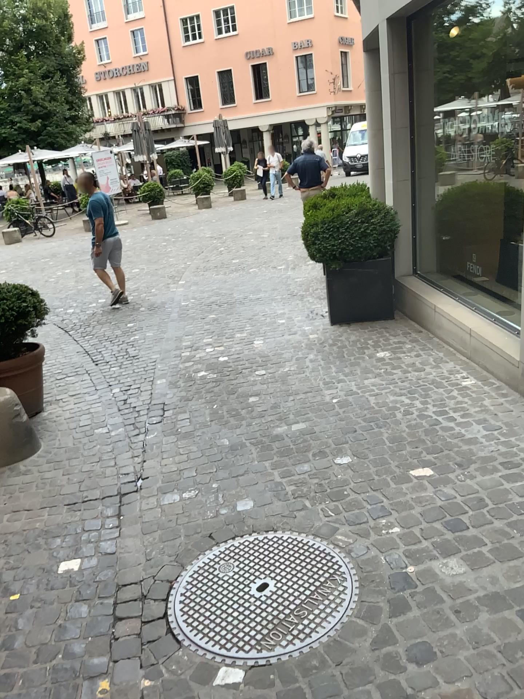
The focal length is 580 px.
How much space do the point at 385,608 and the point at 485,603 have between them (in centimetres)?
34

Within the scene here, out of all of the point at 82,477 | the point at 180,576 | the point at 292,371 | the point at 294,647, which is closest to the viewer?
the point at 294,647

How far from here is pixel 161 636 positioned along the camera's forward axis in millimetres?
2084

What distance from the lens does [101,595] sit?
232cm

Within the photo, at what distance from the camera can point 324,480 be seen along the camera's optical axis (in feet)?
9.62

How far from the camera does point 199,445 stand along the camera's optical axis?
11.6ft

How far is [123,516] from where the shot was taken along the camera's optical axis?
9.43 ft

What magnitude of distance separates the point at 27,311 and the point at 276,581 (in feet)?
8.82

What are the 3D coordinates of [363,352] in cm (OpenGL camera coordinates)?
(83, -8, -470)

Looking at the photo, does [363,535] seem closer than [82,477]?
Yes

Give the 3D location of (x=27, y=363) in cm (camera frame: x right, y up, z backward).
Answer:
(-156, -14, -388)

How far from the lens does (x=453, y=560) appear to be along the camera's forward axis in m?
2.21

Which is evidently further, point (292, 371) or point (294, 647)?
point (292, 371)

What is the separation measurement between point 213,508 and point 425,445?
1.18 meters

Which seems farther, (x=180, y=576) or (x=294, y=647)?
(x=180, y=576)

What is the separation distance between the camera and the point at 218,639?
2021 mm

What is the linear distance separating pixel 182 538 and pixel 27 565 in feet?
2.23

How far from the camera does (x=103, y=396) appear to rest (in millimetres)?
4559

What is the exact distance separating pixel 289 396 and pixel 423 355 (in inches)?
46.0

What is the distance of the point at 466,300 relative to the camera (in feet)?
15.1

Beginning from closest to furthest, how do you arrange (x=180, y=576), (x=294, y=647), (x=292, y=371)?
(x=294, y=647) → (x=180, y=576) → (x=292, y=371)

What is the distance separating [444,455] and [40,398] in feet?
10.1

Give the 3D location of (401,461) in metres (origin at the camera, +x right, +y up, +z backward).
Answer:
(0.72, -0.62, -2.99)
